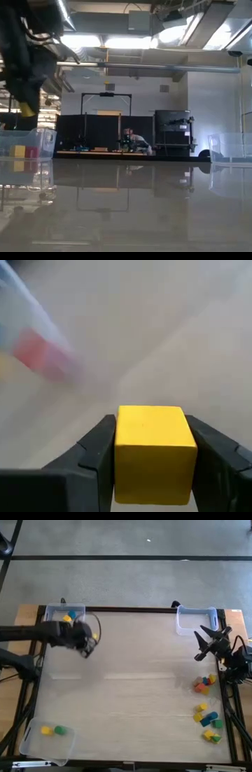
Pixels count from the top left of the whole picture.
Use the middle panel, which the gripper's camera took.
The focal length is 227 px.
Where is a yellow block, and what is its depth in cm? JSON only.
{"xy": [152, 450], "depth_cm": 7.6}
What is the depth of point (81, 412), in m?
0.228
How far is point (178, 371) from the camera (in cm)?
21.8
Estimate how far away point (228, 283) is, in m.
0.219
